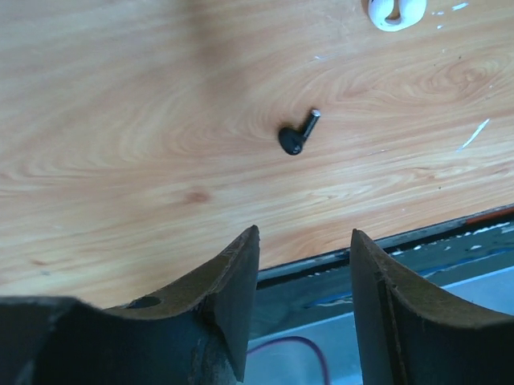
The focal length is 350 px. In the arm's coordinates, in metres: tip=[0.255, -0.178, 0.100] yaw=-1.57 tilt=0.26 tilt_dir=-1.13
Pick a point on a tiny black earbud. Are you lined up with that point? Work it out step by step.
Tiny black earbud: pixel (292, 138)
Spot straight below the gripper: (270, 121)
Offset right in the picture ≈ 0.013 m
Offset up in the picture ≈ -0.011 m
Picture right, in the arm's axes = (cos(yaw), sin(yaw)) = (cos(-1.57), sin(-1.57)) = (0.001, -1.000)
Picture up, in the arm's axes = (-sin(yaw), cos(yaw)) = (1.000, 0.001)
Move = offset right × picture right + offset up × picture up = 0.013 × (0.001, -1.000) + (-0.011) × (1.000, 0.001) = (-0.011, -0.013) m
Goal = tip + move = (0.255, -0.178) + (-0.011, -0.013) = (0.244, -0.191) m
Distance to move = √((-0.011)² + (-0.013)²) = 0.017 m
Lined up (within 0.02 m)? 0.017 < 0.02, so yes
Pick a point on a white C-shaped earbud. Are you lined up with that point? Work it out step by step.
White C-shaped earbud: pixel (413, 16)
Spot straight below the gripper: (270, 121)
Offset right in the picture ≈ 0.072 m
Offset up in the picture ≈ 0.062 m
Picture right, in the arm's axes = (cos(yaw), sin(yaw)) = (cos(-1.57), sin(-1.57)) = (0.001, -1.000)
Picture up, in the arm's axes = (-sin(yaw), cos(yaw)) = (1.000, 0.001)
Move = offset right × picture right + offset up × picture up = 0.072 × (0.001, -1.000) + 0.062 × (1.000, 0.001) = (0.062, -0.072) m
Goal = tip + move = (0.255, -0.178) + (0.062, -0.072) = (0.317, -0.250) m
Distance to move = √(0.062² + (-0.072)²) = 0.095 m
Lined up (within 0.02 m)? 0.095 ≥ 0.02, so no
